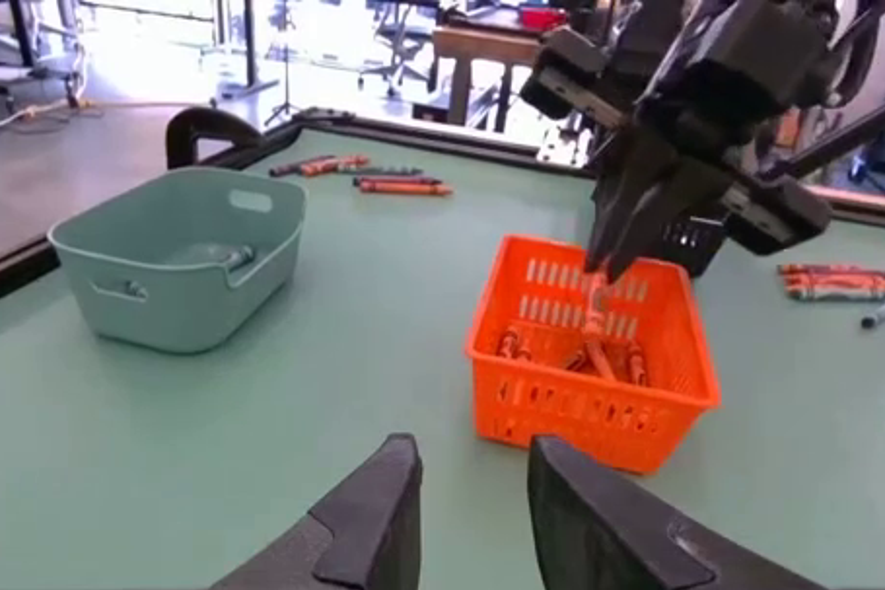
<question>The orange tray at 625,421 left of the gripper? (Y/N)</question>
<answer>N.</answer>
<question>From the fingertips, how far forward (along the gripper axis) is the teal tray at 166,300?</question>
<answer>Roughly 23.1 centimeters.</answer>
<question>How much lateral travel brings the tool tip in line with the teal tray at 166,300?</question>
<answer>Left: 14.5 centimeters.</answer>
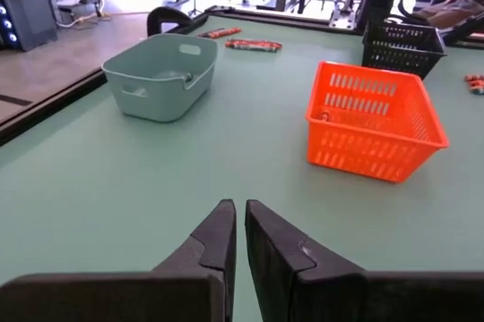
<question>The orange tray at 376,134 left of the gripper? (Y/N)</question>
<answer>N.</answer>
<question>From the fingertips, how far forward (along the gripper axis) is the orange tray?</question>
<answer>Roughly 15.7 centimeters.</answer>
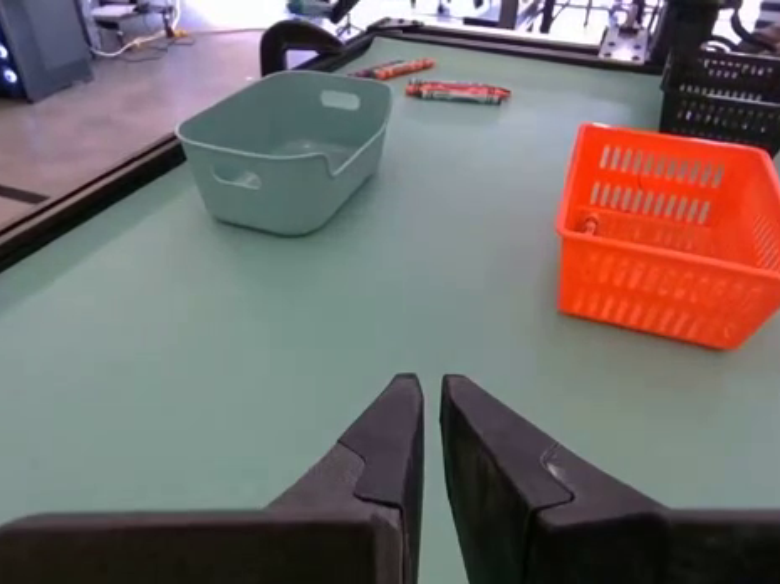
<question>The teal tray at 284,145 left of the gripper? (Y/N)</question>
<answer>Y.</answer>
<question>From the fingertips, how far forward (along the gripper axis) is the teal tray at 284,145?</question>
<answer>Roughly 37.9 centimeters.</answer>
